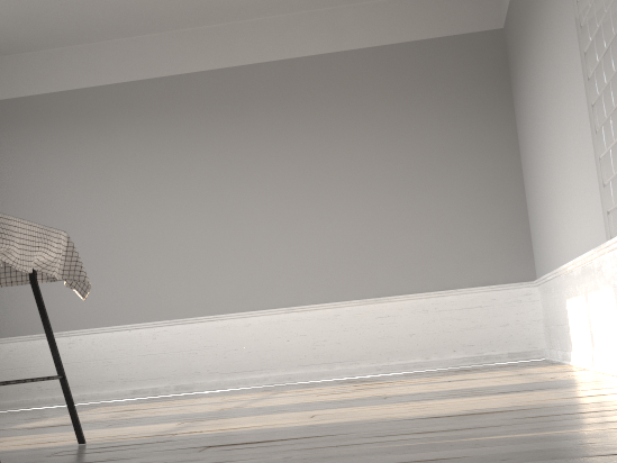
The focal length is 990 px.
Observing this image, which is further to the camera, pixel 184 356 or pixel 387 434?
pixel 184 356

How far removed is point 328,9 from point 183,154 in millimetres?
1683

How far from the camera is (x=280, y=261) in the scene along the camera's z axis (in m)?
7.99

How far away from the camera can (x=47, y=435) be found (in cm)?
428

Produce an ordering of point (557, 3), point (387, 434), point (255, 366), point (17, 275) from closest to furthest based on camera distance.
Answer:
1. point (387, 434)
2. point (17, 275)
3. point (557, 3)
4. point (255, 366)

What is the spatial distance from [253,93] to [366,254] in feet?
5.32

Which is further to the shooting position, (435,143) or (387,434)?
(435,143)

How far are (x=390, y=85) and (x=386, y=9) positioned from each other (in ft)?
2.09

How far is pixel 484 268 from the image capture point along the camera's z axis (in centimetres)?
778

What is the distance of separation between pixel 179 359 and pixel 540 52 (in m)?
3.77

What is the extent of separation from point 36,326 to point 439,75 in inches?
153

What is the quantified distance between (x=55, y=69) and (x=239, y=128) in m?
1.69

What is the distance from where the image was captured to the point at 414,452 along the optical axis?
7.54ft

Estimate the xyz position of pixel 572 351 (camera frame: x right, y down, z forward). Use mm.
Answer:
(1627, 738, 6185)

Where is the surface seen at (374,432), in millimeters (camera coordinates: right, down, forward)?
(192, 582, 2897)

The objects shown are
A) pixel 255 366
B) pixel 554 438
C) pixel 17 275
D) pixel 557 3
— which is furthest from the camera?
pixel 255 366

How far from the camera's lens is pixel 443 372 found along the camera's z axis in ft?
22.8

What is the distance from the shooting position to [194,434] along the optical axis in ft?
11.5

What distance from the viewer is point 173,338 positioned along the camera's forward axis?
802 cm

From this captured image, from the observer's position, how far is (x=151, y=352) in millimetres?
8035

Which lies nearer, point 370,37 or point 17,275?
point 17,275

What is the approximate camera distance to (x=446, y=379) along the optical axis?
5858 mm

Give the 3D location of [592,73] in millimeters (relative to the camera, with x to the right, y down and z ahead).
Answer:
(1236, -687, 4358)
